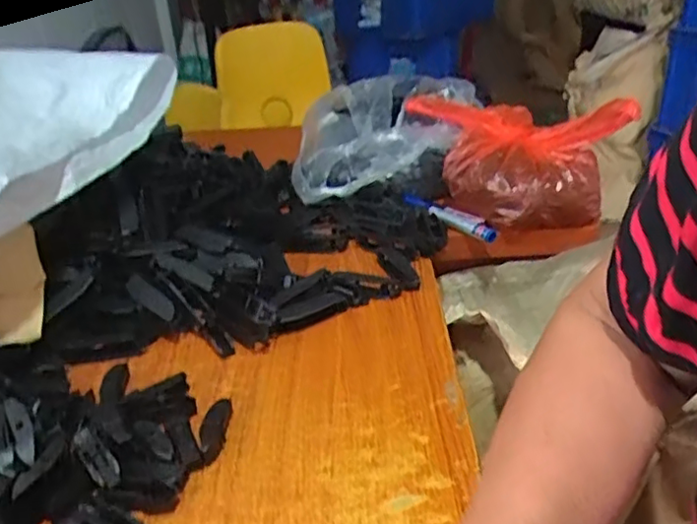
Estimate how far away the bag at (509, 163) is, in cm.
73.8
